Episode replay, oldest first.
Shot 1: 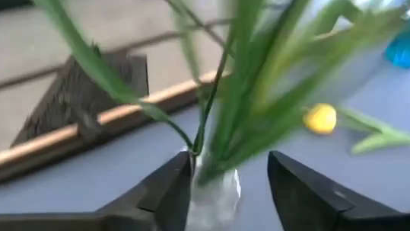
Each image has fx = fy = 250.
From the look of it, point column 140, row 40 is 80.1 in from the camera.
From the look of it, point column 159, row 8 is 95.7 in from the camera.
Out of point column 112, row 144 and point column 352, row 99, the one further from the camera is point column 352, row 99.
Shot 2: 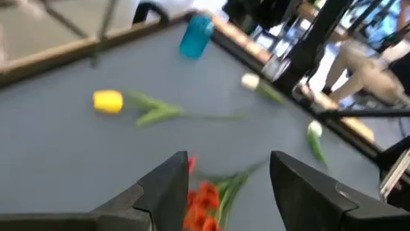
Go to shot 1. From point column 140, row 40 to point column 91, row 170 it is 76.2 in.
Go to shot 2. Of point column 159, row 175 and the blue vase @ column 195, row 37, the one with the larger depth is the blue vase @ column 195, row 37.
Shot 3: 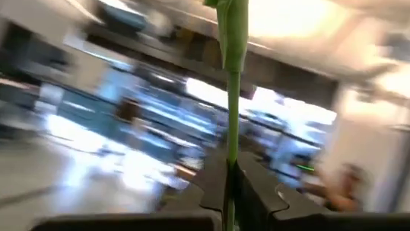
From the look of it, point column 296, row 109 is 145.0 in from the camera.
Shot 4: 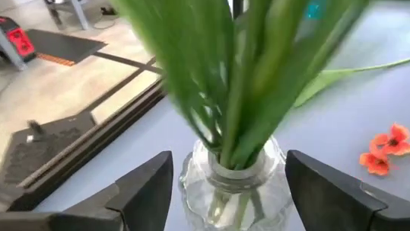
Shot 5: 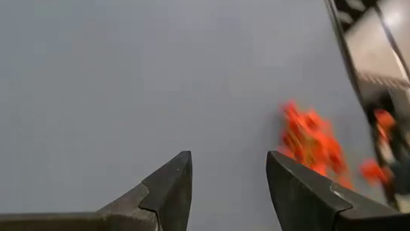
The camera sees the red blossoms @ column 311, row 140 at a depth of 9.6 in.
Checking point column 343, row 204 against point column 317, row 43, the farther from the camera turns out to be point column 317, row 43.
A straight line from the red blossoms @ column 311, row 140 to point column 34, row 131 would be 10.5 in long.
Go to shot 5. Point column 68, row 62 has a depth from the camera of 10.8 in.
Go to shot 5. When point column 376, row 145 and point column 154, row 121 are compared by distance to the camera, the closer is point column 154, row 121.
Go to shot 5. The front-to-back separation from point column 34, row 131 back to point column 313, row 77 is 5.3 in.
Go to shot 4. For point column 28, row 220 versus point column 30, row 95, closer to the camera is point column 28, row 220.
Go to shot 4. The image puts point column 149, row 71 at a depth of 87.6 in.
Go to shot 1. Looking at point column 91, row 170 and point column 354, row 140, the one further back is point column 354, row 140.
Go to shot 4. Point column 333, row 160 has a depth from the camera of 9.8 in.
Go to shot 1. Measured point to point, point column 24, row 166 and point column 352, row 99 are 18.1 in apart.
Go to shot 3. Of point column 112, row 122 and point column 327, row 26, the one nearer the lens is point column 327, row 26.
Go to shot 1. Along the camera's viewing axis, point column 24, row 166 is 9.9 in out.
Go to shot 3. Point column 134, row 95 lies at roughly 160.0 in from the camera.
